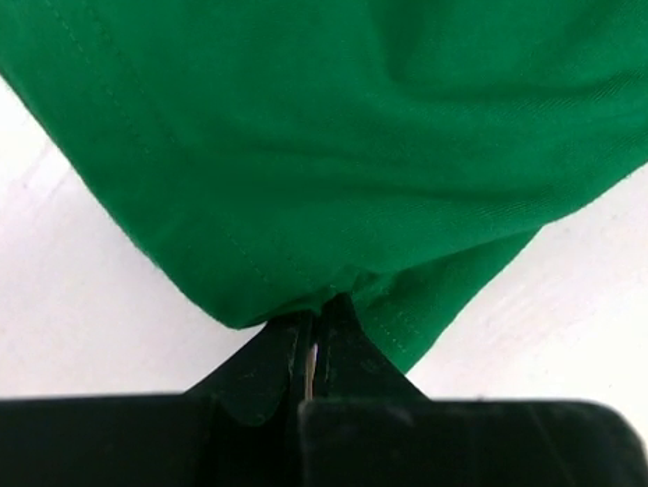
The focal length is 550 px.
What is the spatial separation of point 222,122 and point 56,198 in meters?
0.05

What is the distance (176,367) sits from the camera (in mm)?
165

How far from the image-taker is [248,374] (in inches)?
3.38

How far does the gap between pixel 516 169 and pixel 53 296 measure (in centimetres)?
12.4

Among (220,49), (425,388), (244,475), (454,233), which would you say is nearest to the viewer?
(244,475)

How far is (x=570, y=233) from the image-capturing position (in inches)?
6.00

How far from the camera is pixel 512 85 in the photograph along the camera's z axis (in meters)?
0.12

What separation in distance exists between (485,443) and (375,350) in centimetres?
6.5

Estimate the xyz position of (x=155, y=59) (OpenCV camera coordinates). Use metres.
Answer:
(-0.036, -0.039, 0.116)

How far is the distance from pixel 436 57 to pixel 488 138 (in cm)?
2.2

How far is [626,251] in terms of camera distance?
15.8 centimetres

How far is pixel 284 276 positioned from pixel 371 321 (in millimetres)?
31

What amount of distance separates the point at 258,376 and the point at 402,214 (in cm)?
6.1

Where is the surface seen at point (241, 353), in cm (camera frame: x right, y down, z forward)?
(-1.4, 1.9, 9.6)

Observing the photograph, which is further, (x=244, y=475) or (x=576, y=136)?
(x=576, y=136)

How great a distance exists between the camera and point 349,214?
0.430 ft

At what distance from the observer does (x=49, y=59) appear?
0.12 m

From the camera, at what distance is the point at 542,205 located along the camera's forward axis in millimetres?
137

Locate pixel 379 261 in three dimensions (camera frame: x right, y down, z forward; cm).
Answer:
(1.4, 0.4, 13.5)

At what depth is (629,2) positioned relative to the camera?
0.11 meters

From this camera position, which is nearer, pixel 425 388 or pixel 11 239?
pixel 11 239

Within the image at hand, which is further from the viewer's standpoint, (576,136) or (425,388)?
(425,388)

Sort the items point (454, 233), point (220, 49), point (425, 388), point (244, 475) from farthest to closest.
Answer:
point (425, 388)
point (454, 233)
point (220, 49)
point (244, 475)
